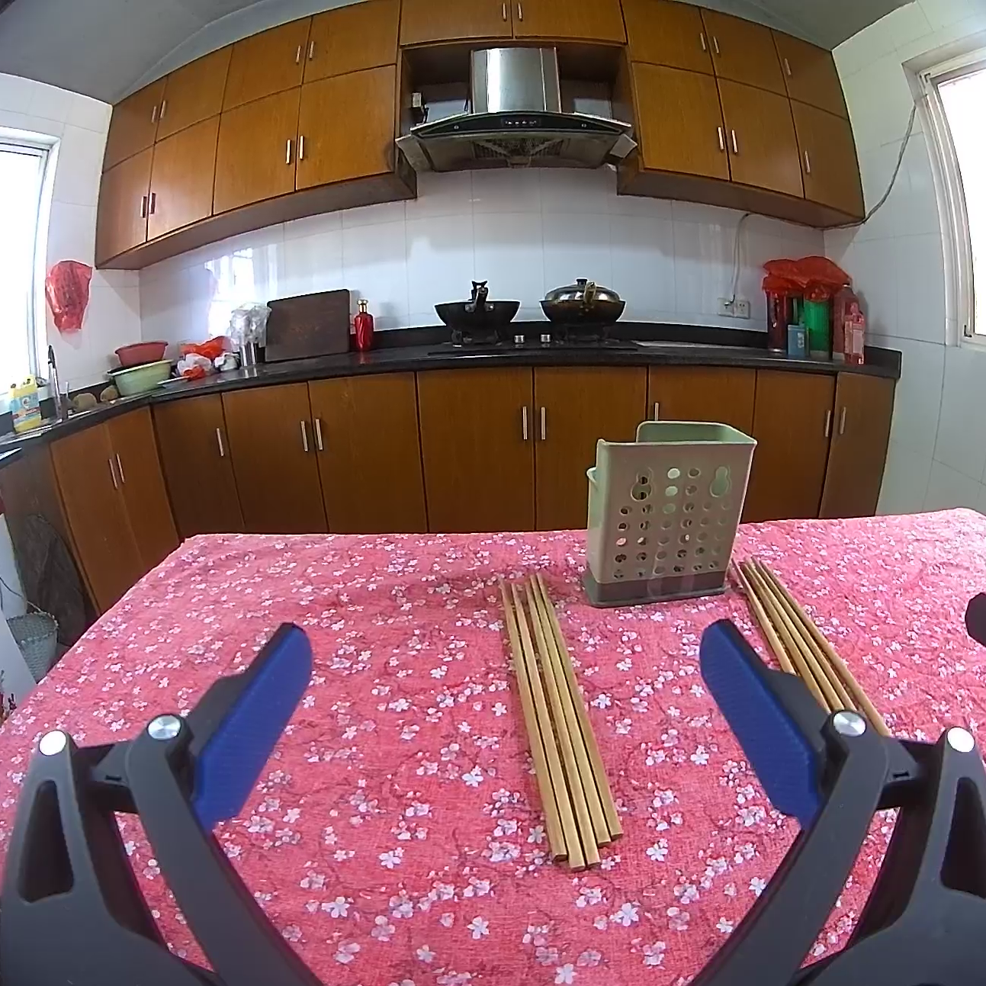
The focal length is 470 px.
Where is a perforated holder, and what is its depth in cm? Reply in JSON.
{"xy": [666, 497], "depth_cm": 35.1}
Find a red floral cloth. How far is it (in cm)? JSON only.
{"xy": [387, 838], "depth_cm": 18.4}
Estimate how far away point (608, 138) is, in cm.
134.6
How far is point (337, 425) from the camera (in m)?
1.518
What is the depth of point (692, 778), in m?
0.213
